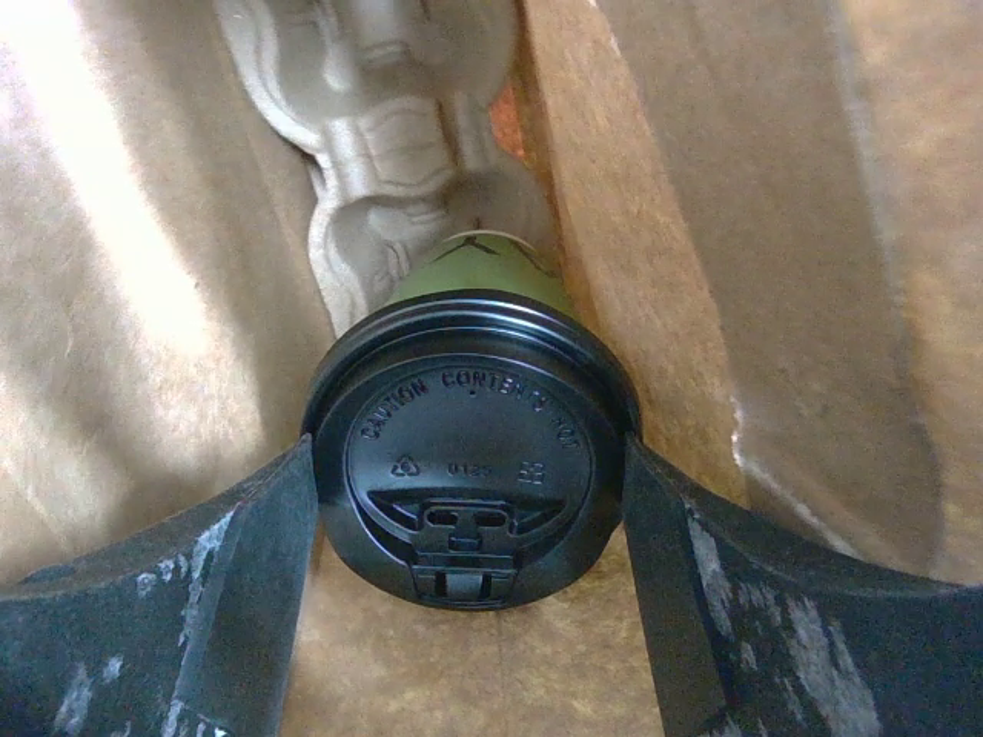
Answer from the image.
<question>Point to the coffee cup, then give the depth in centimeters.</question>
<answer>(473, 446), 13.4 cm</answer>
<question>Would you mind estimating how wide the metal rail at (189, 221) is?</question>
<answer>No metal rail in this image.</answer>
